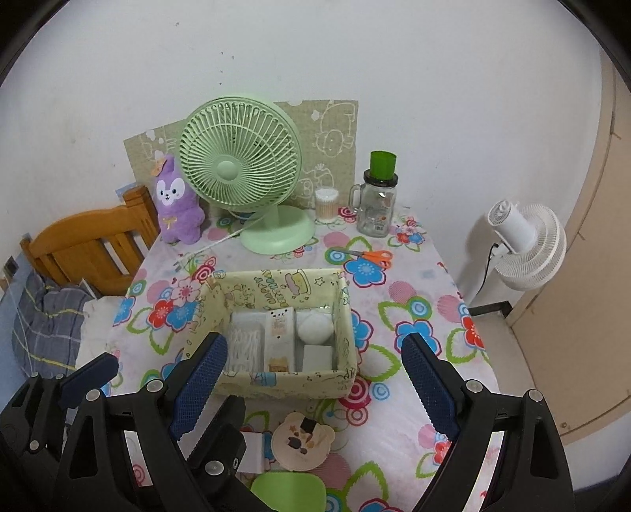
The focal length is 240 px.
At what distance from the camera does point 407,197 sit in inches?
24.71

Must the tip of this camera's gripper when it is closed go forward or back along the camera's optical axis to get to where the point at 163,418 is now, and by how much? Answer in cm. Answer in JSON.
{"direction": "back", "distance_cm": 7.4}

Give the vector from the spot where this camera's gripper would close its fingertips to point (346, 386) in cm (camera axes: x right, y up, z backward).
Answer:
(3.7, -9.8, -12.5)

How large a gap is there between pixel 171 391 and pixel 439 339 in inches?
15.21

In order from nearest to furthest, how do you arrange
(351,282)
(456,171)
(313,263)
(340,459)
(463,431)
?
(463,431)
(340,459)
(351,282)
(313,263)
(456,171)

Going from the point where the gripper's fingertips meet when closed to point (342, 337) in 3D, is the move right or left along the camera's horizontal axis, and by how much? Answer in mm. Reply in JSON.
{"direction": "right", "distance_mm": 32}

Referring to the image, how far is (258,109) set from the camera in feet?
0.91

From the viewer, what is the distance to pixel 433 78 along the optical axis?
38.2 cm

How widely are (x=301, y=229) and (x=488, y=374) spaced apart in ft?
1.54

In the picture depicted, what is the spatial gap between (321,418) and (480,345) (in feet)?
0.95

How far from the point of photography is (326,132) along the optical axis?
49.6 cm

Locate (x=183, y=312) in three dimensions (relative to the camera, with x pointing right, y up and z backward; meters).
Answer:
(-0.245, -0.080, -0.404)

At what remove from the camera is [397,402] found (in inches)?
11.19

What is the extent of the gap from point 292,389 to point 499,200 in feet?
2.77

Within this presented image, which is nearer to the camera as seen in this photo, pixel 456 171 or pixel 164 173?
pixel 164 173

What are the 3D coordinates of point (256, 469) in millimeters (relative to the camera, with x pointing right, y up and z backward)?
(-68, -235, -208)

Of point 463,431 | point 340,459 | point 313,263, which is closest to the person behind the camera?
point 463,431

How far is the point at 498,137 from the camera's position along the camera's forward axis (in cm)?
47.0

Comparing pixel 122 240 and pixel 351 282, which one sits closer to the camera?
pixel 351 282

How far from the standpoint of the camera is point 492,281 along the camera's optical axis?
3.211 feet

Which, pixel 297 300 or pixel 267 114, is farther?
pixel 297 300

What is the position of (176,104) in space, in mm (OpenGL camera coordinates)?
(-318, 381, -396)

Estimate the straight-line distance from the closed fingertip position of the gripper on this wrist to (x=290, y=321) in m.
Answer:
0.23

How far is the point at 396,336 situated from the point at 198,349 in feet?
1.08

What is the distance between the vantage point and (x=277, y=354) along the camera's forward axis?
317mm

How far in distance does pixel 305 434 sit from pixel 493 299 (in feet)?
4.38

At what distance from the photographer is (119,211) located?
527mm
